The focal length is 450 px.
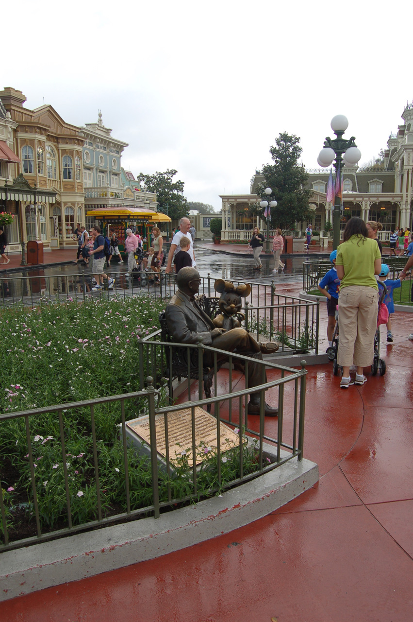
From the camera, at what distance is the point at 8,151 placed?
28.3 metres

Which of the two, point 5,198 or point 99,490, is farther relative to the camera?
point 5,198

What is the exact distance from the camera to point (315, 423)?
4.43 meters

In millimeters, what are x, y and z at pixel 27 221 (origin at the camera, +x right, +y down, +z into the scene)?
(-12431, -6232, 31453)

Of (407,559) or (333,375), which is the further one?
(333,375)

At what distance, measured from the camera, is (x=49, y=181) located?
35812 millimetres

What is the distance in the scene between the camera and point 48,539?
2.61 metres

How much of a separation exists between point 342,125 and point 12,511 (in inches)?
451

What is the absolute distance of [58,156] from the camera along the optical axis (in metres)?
37.1

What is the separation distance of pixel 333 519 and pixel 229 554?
771 millimetres

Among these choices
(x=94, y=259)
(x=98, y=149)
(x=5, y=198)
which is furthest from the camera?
(x=98, y=149)

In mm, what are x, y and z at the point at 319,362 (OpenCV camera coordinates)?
(1586, 725, 6340)

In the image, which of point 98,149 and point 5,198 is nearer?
point 5,198

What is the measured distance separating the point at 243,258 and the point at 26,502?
26.4 metres

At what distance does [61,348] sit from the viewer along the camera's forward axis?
541 centimetres

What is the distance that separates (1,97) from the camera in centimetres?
3086

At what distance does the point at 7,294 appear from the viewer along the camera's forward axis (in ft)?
40.3

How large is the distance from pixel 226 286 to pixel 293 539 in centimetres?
258

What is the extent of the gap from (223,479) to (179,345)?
1.25 metres

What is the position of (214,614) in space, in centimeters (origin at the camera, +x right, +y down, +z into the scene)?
(4, 152, 227)

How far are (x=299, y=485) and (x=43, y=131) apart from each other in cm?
3578

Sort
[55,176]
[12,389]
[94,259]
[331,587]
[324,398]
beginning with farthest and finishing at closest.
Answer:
[55,176] > [94,259] > [324,398] > [12,389] > [331,587]

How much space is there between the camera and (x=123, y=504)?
2.97m
